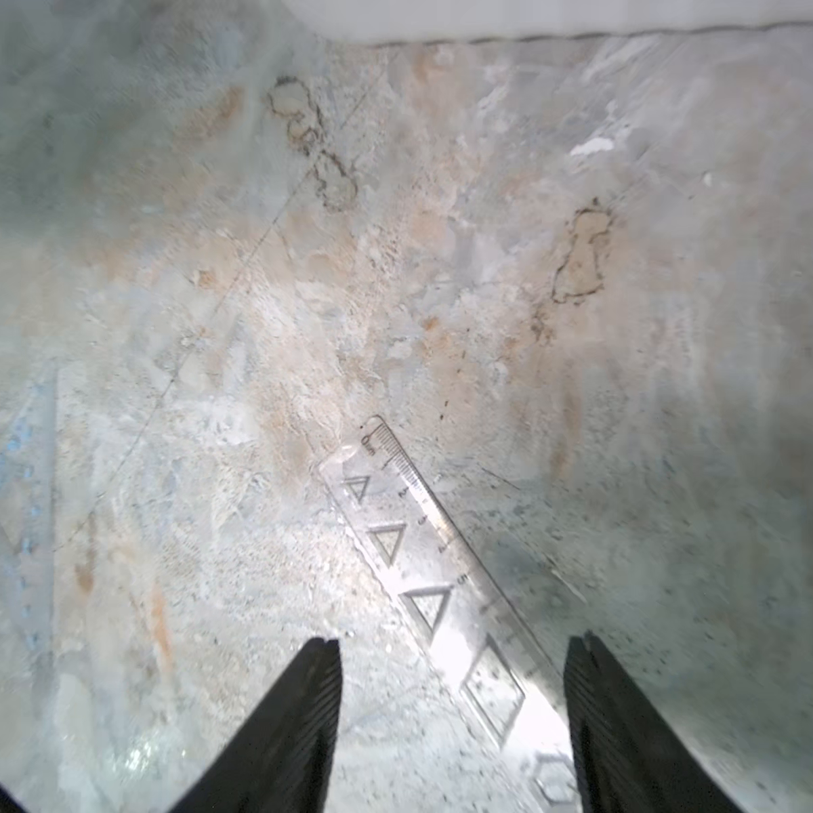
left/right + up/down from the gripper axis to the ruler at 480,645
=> right: 1.0 cm, down: 3.2 cm
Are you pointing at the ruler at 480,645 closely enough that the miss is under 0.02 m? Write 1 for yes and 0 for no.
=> 0
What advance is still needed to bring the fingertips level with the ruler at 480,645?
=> 2.8 cm
